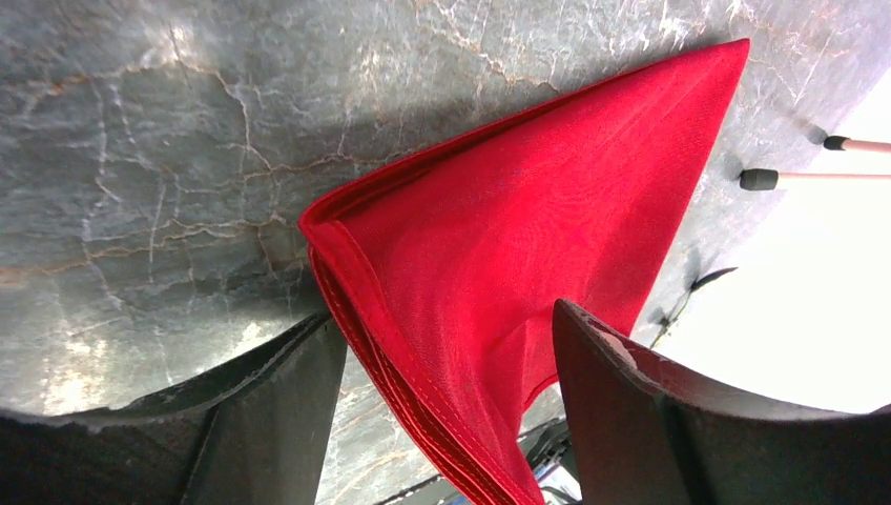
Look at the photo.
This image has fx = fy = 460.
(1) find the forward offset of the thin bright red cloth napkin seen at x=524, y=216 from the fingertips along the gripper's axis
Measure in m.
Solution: approximately 0.043 m
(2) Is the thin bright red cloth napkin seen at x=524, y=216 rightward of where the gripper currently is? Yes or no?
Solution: yes
